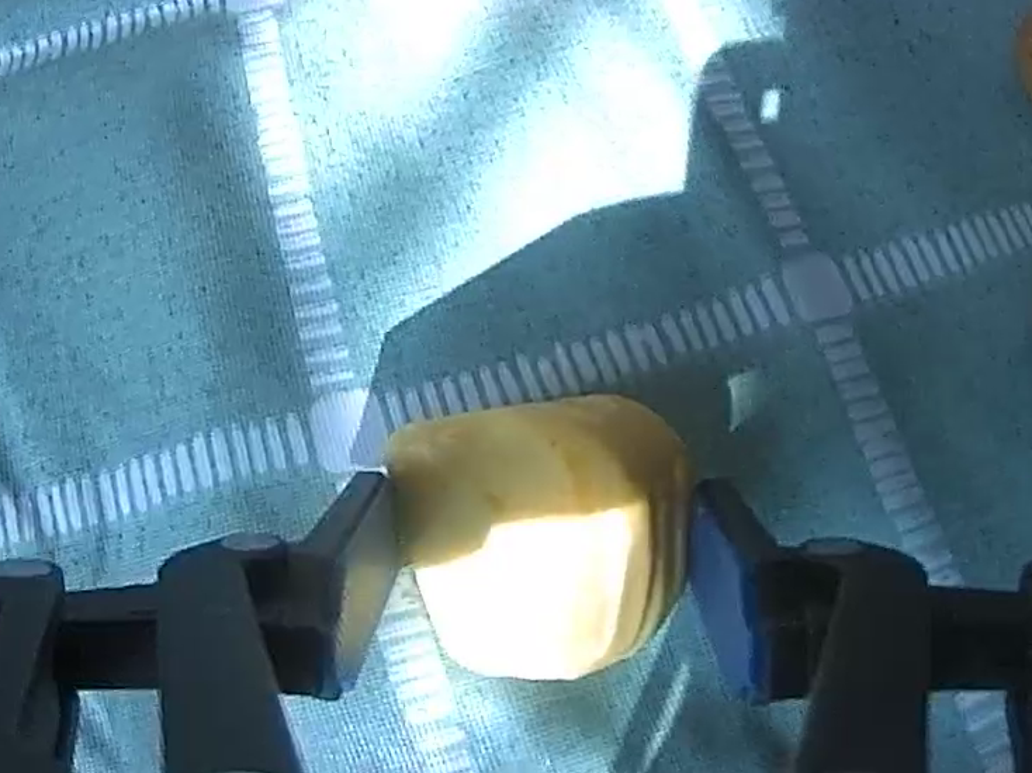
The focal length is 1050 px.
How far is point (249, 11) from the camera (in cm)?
21.6
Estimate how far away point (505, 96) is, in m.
0.208
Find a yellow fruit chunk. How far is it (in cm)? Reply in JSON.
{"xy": [546, 523], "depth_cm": 13.4}
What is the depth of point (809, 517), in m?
0.172
